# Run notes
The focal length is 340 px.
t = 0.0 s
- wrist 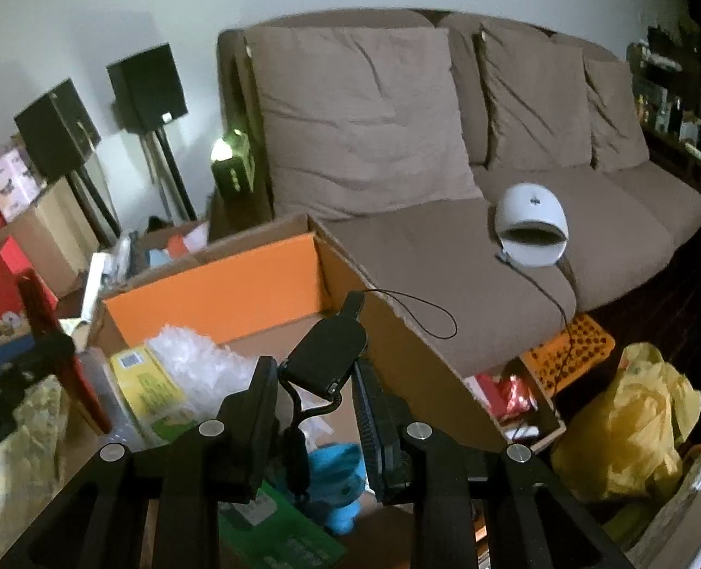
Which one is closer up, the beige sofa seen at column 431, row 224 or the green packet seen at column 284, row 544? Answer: green packet
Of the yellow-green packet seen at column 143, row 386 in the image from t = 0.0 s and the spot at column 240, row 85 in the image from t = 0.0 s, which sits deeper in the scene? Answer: spot at column 240, row 85 in the image from t = 0.0 s
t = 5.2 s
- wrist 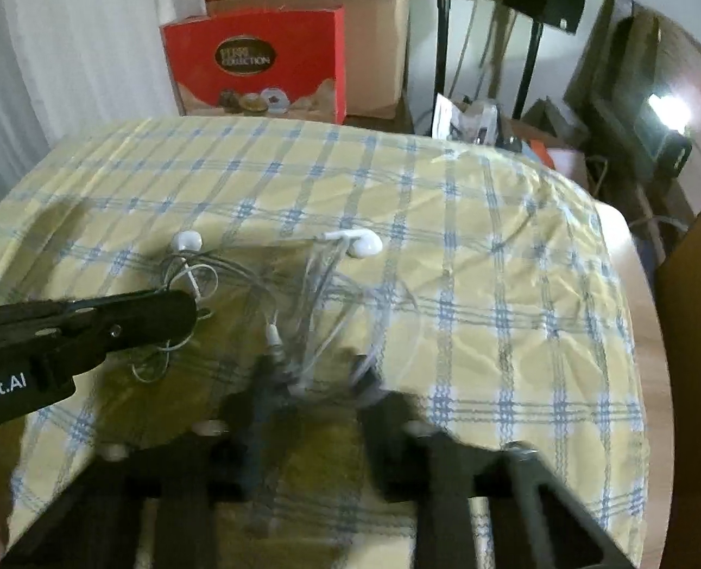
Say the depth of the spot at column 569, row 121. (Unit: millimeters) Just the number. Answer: 605
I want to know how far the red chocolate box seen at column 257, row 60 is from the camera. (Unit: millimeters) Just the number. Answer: 459
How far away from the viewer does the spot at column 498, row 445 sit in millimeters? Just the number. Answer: 111
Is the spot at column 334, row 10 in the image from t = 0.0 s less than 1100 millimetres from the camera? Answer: yes
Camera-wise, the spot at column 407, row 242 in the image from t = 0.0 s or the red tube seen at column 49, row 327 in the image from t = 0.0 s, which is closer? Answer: red tube seen at column 49, row 327 in the image from t = 0.0 s
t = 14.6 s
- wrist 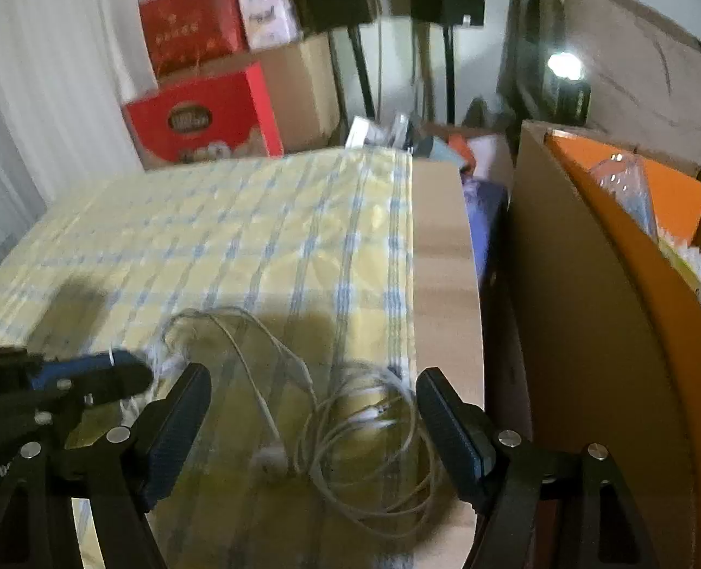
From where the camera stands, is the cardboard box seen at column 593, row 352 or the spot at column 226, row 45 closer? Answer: cardboard box seen at column 593, row 352
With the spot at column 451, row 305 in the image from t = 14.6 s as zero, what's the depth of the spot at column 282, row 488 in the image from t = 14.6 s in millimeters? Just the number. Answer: -63
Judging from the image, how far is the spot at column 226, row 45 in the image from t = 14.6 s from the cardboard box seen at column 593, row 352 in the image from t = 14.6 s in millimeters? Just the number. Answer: 776
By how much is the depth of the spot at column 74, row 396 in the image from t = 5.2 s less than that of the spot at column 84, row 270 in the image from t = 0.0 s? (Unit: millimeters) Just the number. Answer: 585
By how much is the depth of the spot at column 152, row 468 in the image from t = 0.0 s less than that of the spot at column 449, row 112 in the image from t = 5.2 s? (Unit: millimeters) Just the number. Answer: 465
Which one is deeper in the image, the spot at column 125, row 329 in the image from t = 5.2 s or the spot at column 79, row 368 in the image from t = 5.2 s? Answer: spot at column 125, row 329 in the image from t = 5.2 s
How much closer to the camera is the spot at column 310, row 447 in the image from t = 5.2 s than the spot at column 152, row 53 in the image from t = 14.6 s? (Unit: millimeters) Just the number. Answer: 420
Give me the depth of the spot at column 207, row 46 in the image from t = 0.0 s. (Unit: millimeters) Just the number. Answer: 746
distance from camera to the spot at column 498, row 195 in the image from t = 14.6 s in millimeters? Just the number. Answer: 278
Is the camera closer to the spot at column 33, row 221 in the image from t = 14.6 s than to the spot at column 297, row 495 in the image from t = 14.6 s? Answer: no
